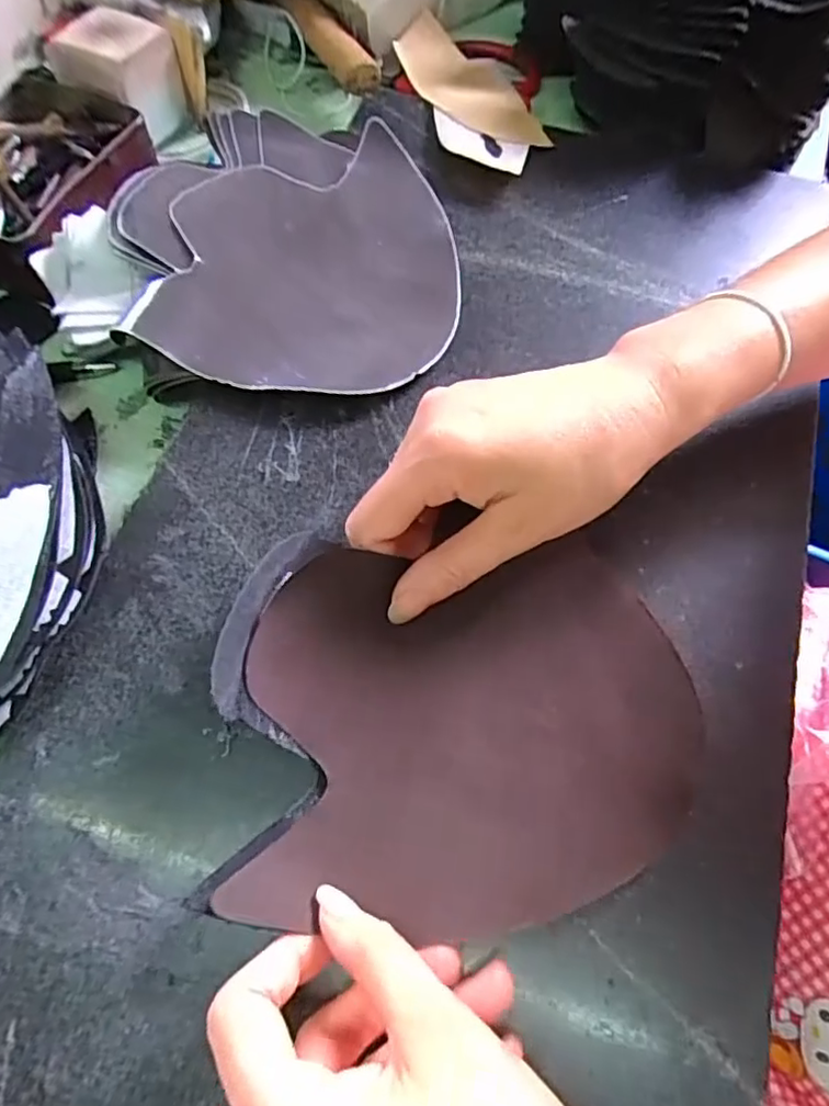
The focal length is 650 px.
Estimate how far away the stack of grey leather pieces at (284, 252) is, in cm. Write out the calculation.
Edges: (116, 248), (457, 250)
True size ~ 18.4 cm
Size in the image = sqrt((457 - 116)**2 + (250 - 248)**2) = 341 px
Depth = focal length * true size / size in the image = 650 * 18.4 / 341 = 35.1 cm
